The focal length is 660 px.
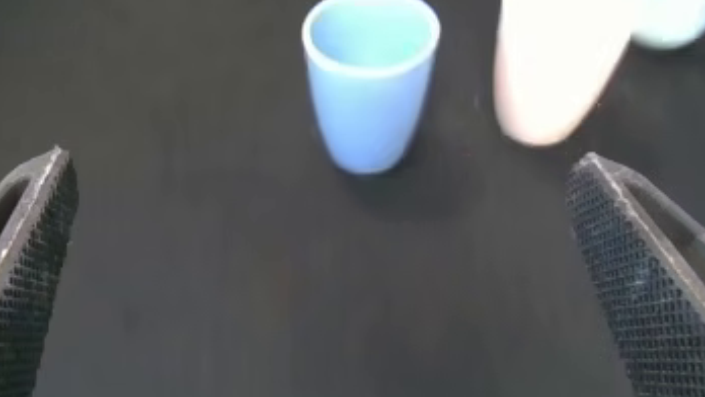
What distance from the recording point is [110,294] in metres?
0.391

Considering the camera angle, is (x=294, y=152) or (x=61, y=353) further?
(x=294, y=152)

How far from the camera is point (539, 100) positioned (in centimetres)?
43.6

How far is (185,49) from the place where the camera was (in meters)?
0.542

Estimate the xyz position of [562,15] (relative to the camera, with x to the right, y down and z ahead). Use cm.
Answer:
(12.8, -11.4, 42.8)

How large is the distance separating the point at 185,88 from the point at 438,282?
10.09 inches

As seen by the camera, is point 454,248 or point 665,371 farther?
point 454,248

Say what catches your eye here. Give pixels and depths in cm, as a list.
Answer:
- beige cup (558, 49): 40.7 cm
- blue cup (369, 75): 36.5 cm

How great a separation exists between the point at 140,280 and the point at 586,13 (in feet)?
1.064

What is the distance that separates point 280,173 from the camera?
1.489 ft

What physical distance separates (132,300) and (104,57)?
25.0cm

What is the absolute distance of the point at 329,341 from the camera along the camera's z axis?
0.375 metres

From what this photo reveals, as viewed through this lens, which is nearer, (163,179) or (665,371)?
(665,371)

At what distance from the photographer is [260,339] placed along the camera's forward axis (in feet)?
1.232

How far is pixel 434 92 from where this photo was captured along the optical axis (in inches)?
19.82

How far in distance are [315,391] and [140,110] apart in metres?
0.268

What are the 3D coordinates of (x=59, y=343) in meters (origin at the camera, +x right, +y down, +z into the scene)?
(-0.175, 0.087, 0.371)

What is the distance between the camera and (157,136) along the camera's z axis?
47.9 cm
